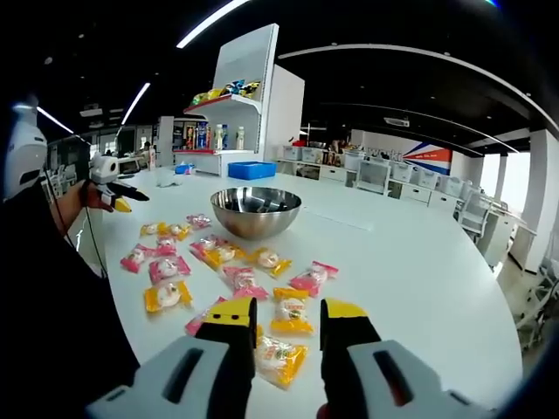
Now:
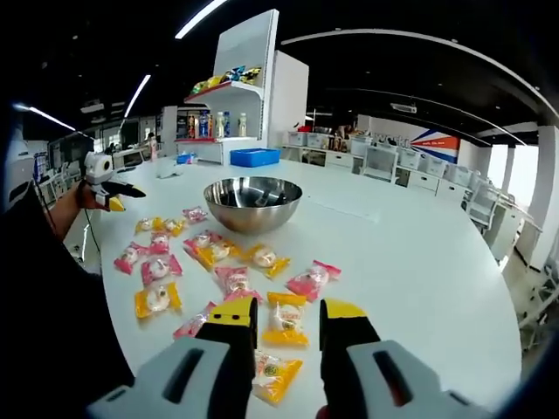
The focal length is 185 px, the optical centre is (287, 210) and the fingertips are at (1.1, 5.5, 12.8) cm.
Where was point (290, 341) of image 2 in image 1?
[296, 329]
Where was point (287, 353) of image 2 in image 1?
[295, 340]
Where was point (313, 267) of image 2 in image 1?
[313, 267]
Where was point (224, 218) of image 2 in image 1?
[230, 223]
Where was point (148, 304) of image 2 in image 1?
[159, 299]
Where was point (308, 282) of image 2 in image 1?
[309, 279]
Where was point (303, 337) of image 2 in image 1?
[308, 325]
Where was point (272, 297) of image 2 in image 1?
[277, 292]
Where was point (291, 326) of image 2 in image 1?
[296, 316]
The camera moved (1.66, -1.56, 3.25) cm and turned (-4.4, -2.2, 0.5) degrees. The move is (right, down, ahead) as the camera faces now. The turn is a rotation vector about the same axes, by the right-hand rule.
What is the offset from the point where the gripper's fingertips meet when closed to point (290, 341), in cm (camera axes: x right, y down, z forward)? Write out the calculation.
Same point in image 1: (296, 329)
Lens distortion: too large to triangulate
Depth by eye ≈ 16.4 cm
Right of the camera ≈ 0.3 cm
Down from the camera ≈ 14.3 cm
Offset = (right, down, depth) - fingertips = (0.3, 14.3, 16.4) - (1.1, 5.5, 12.8) = (-0.8, 8.8, 3.6) cm
Between the fingers? no
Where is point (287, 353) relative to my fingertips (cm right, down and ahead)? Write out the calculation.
Same point in image 1: (295, 340)
Lens distortion: too large to triangulate
Depth by eye ≈ 15.5 cm
Right of the camera ≈ 0.0 cm
Down from the camera ≈ 15.5 cm
Offset = (right, down, depth) - fingertips = (0.0, 15.5, 15.5) - (1.1, 5.5, 12.8) = (-1.1, 10.0, 2.7) cm
Between the fingers? no
